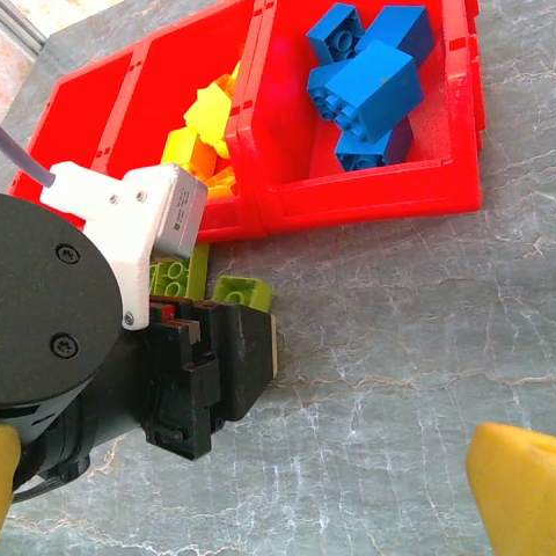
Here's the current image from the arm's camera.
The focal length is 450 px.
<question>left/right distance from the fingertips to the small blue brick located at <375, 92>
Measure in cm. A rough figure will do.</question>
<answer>7cm right, approximately.</answer>
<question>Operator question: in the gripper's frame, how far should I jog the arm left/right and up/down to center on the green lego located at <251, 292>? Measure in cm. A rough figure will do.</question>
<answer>Move 1cm right and 6cm down.</answer>
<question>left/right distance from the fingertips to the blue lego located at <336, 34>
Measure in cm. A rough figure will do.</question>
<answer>7cm right, approximately.</answer>
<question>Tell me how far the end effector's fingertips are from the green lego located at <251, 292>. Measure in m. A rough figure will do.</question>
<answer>Close to 0.20m.</answer>
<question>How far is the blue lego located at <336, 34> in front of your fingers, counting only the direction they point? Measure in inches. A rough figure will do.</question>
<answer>Close to 11in.</answer>
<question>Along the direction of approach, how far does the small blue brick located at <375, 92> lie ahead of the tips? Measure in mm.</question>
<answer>The small blue brick located at <375, 92>: 190mm.</answer>
